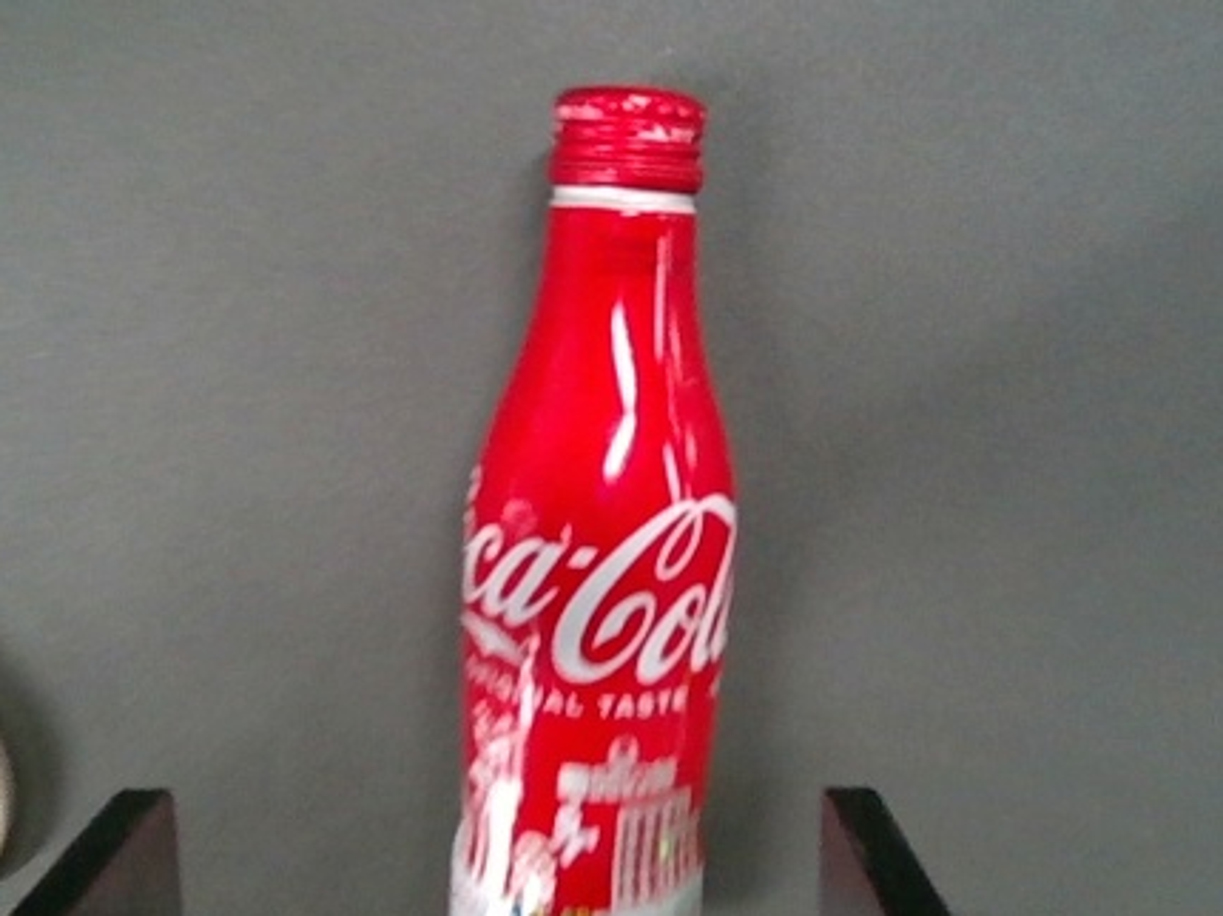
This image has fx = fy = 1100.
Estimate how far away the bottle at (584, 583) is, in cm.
19.6
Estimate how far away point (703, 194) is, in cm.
22.5
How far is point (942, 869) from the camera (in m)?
0.25
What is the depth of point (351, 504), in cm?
23.3
